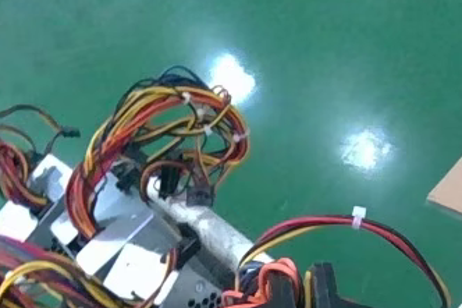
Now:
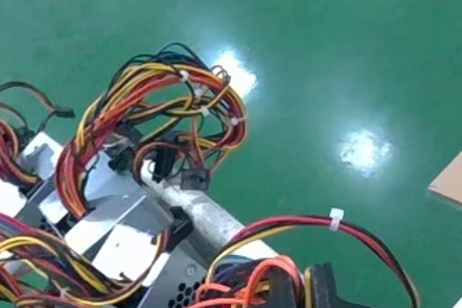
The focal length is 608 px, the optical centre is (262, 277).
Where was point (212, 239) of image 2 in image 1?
[218, 254]
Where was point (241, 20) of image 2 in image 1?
[238, 25]
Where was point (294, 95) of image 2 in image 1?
[293, 99]
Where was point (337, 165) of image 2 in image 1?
[339, 167]
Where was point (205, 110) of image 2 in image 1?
[208, 129]
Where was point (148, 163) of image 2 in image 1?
[154, 181]
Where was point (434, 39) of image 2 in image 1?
[431, 39]
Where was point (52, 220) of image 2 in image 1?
[63, 241]
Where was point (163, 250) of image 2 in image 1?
[173, 268]
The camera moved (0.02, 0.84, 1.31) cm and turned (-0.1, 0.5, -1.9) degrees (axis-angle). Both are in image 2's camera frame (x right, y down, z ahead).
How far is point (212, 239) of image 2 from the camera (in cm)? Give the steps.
In image 1: (218, 254)
Lens distortion: small
Corrected for the turn = (218, 254) rotated by (0.1, -0.5, 1.9) degrees = (213, 251)
Parallax in y = 251 - 239 = 12 px
Pixels from centre = 251 - 277 = -26 px
Depth = (focal length × move down - pixels from centre × move ahead) / parallax = (608 × 0.84 - (-26) × 1.31) / 12 = (510.72 - (-34.06)) / 12 = 544.78 / 12 = 45.4 cm
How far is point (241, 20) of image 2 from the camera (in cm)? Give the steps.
In image 1: (238, 25)
Lens distortion: small
Corrected for the turn = (238, 25) rotated by (0.1, -0.5, 1.9) degrees = (241, 23)
Parallax in y = 23 - 20 = 3 px, too small to triangulate
Depth ≈ 234.8 cm
